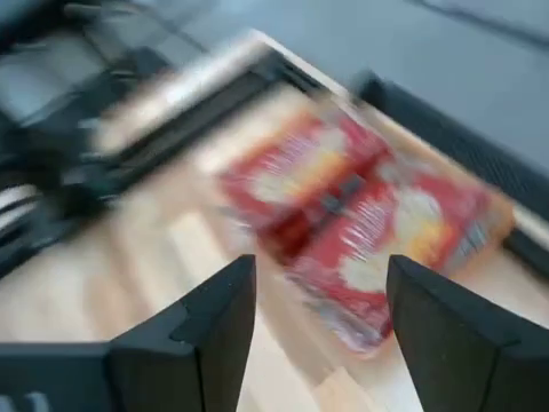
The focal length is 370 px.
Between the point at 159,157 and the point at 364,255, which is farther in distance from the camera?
the point at 159,157

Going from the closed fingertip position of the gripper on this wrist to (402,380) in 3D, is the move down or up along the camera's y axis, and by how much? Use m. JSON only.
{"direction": "down", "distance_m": 0.137}

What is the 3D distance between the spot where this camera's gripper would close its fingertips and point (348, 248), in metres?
0.23

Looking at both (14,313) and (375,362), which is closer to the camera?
(375,362)

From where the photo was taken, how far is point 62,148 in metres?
0.50

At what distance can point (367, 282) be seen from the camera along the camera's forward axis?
30.7cm

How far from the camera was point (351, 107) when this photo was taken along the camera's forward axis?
450 mm

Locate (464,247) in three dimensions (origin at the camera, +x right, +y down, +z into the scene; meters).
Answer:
(0.166, 0.036, 0.317)

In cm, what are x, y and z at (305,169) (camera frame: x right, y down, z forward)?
(3.4, -3.9, 39.6)

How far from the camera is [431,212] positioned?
0.33m

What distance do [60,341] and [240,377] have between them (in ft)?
1.51

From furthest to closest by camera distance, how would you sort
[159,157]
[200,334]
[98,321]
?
[159,157]
[98,321]
[200,334]

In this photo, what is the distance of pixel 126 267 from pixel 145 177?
140 mm

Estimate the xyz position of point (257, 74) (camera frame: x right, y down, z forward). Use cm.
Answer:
(-2.5, -20.1, 56.9)

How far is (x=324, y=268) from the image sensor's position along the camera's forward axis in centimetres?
32.9

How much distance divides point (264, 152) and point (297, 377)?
0.24 metres

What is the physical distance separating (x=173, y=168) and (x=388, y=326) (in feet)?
1.24

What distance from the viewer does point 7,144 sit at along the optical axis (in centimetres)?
43.6

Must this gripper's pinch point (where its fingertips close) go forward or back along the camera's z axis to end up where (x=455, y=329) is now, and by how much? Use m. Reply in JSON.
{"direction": "back", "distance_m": 0.041}

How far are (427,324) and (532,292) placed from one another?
1.078 feet

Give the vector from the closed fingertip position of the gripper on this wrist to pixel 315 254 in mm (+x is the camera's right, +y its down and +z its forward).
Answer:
(24, 26, 232)

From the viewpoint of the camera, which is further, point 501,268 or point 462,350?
point 501,268

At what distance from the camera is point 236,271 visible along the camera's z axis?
0.304 ft

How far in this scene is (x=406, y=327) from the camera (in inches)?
3.50

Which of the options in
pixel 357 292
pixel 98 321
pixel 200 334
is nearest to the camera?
pixel 200 334

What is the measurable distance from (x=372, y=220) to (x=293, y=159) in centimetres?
11.7

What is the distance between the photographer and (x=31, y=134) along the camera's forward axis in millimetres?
463
